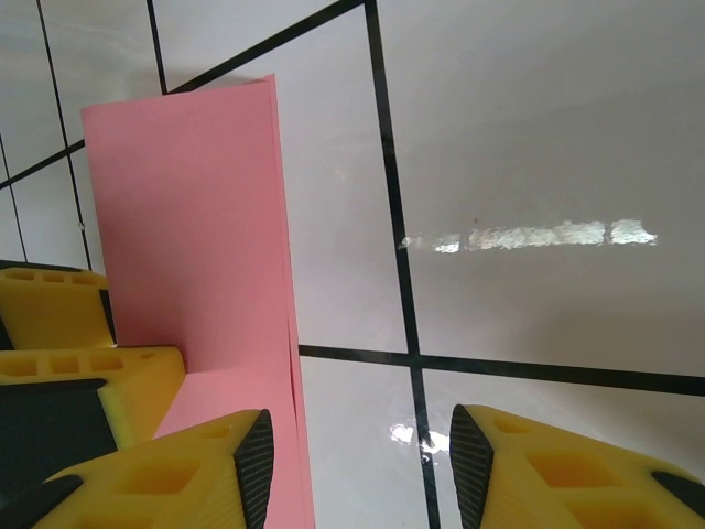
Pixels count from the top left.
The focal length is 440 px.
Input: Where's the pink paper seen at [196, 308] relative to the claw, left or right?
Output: Left
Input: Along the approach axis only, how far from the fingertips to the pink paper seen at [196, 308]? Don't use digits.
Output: Eight centimetres
